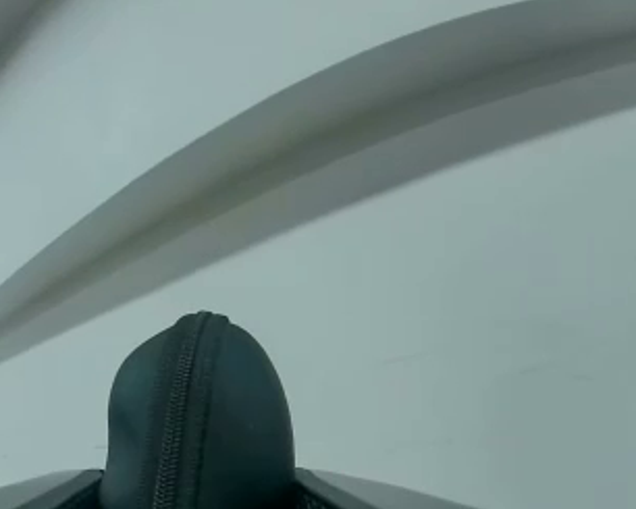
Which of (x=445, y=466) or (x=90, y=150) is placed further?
(x=90, y=150)

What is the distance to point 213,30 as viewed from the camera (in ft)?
1.917

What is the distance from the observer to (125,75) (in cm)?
61.8

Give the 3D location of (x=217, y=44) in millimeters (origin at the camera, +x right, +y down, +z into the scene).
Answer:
(-165, -424, 567)

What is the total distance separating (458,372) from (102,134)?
833mm

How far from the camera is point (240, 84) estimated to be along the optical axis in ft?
1.709

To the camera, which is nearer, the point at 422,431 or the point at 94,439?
the point at 422,431

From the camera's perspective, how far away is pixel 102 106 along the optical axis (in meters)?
0.610

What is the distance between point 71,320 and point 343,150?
81.2 centimetres

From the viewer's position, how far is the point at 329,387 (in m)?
0.521

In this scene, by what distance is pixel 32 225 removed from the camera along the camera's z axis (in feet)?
1.886

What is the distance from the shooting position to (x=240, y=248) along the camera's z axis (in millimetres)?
623

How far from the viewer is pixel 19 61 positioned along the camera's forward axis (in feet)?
2.979

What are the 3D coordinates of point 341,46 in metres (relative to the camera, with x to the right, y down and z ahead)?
(0.057, -0.332, 0.499)

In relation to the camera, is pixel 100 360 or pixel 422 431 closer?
pixel 422 431

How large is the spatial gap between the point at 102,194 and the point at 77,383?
20.71 inches

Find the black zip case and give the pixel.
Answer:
(186, 497)
